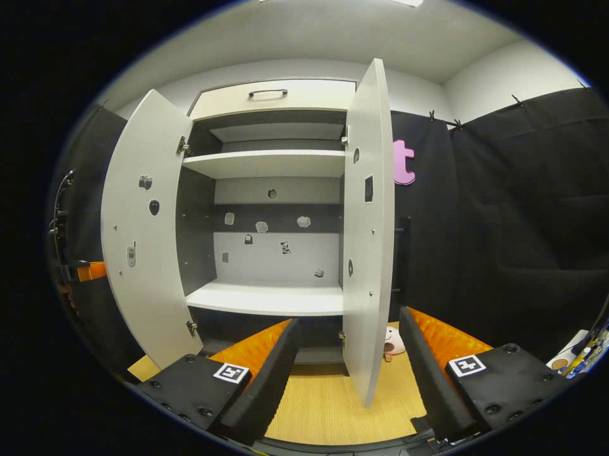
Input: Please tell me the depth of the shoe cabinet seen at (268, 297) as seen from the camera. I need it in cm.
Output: The shoe cabinet seen at (268, 297) sits about 58.9 centimeters away.
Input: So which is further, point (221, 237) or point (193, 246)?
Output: Point (221, 237) is more distant.
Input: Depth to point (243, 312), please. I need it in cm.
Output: Roughly 49.7 centimeters from the viewpoint.
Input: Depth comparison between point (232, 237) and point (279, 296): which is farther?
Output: My answer is point (232, 237).
